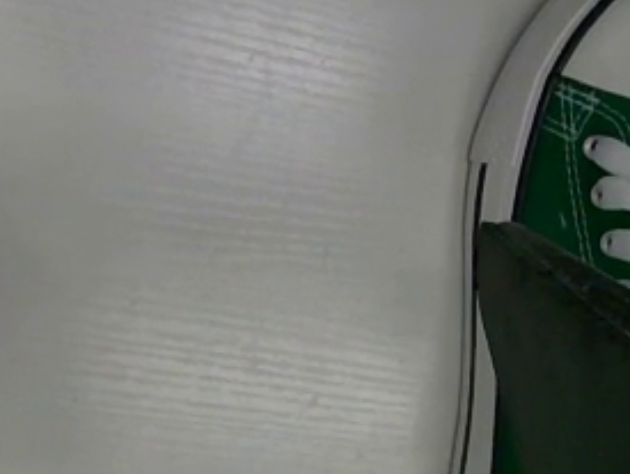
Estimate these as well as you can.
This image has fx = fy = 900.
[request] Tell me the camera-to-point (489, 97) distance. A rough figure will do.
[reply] roughly 35cm
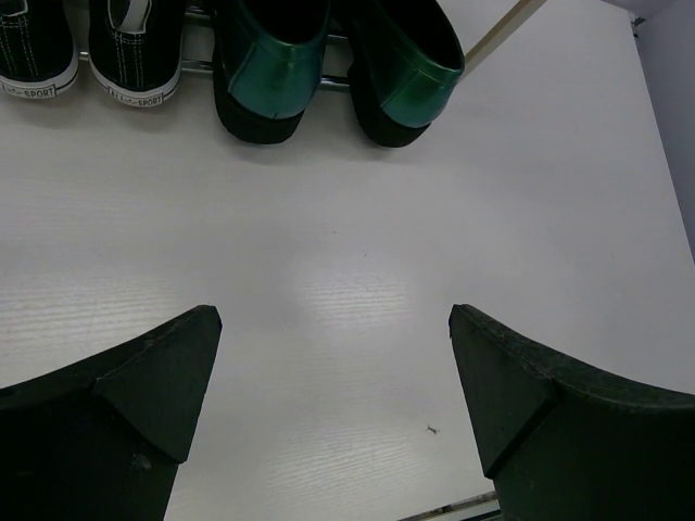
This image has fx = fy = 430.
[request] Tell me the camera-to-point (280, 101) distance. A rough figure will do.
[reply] roughly 33cm
